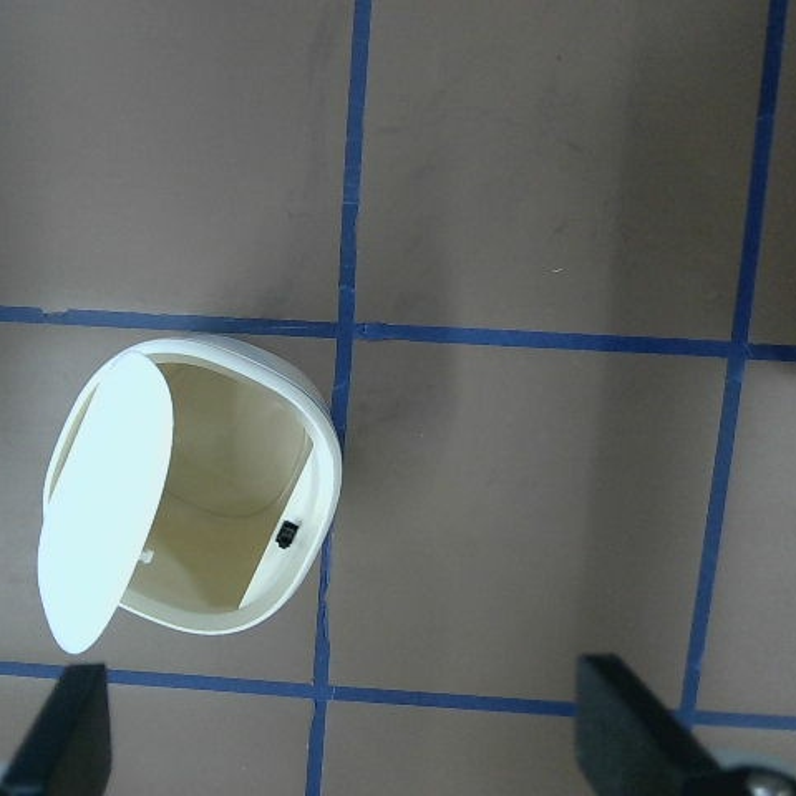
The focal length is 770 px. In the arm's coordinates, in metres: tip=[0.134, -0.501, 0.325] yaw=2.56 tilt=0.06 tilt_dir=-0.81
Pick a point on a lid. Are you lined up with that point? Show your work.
Lid: at (101, 506)
Where the gripper would land: (334, 494)
Offset right in the image ≈ -0.097 m
Offset up in the image ≈ 0.002 m
Image right, in the arm's axes = (cos(yaw), sin(yaw)) = (cos(2.56), sin(2.56)) = (-0.836, 0.549)
Image up, in the arm's axes = (-sin(yaw), cos(yaw)) = (-0.549, -0.836)
Move = offset right × image right + offset up × image up = -0.097 × (-0.836, 0.549) + 0.002 × (-0.549, -0.836) = (0.080, -0.055) m
Goal = tip + move = (0.134, -0.501) + (0.080, -0.055) = (0.214, -0.556) m
Length of the move = √(0.080² + (-0.055)²) = 0.097 m
Lined up (within 0.02 m)? 0.097 ≥ 0.02, so no
